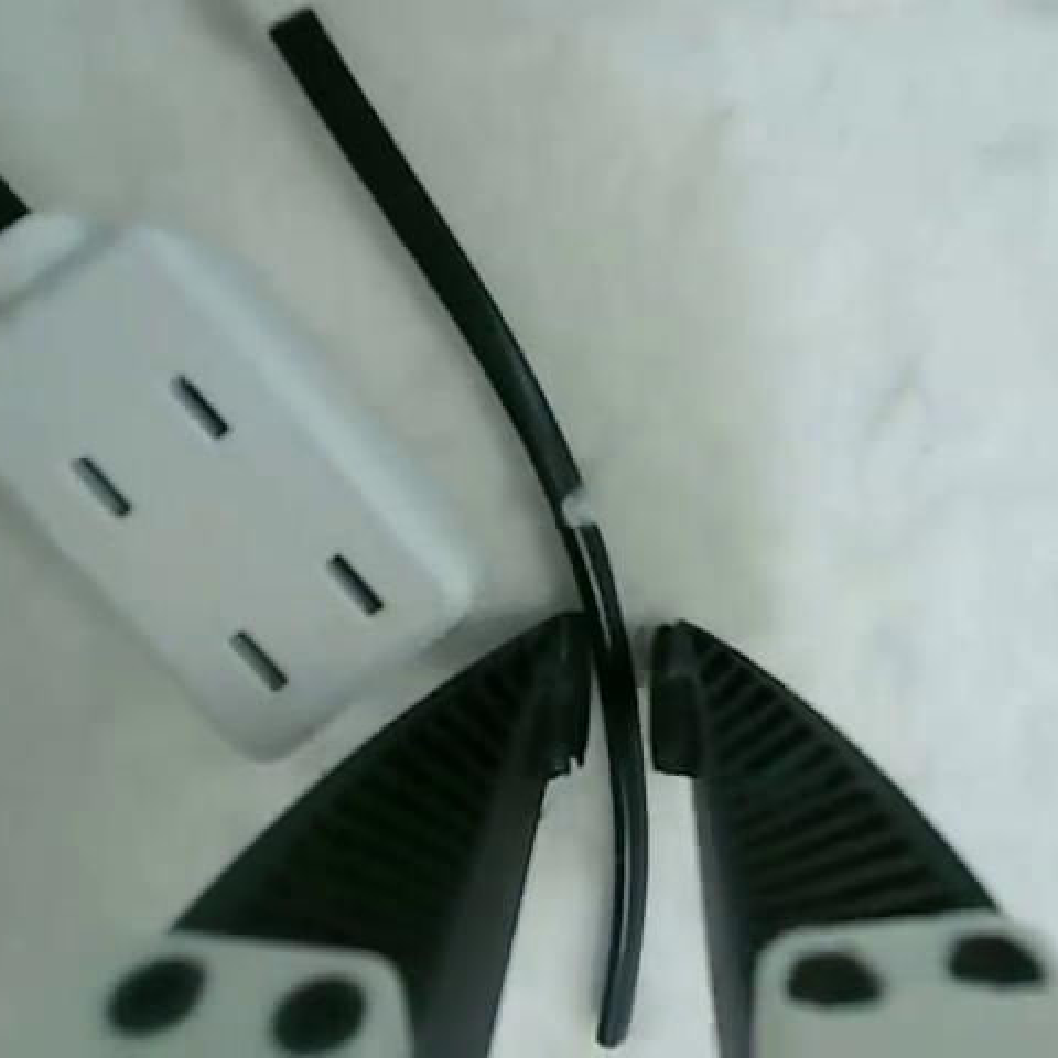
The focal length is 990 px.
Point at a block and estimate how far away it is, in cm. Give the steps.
Position in the image: (206, 497)
Edge pixels: (71, 563), (315, 353)
Apparent size = √((315 - 71)² + (563 - 353)²) = 322 px
Actual size ≈ 3.9 cm
Depth = focal length × actual size / apparent size = 990 × 3.9 / 322 = 12.0 cm
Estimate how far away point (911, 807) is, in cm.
9.8
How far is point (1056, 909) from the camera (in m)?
0.15
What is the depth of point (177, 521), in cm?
12.1
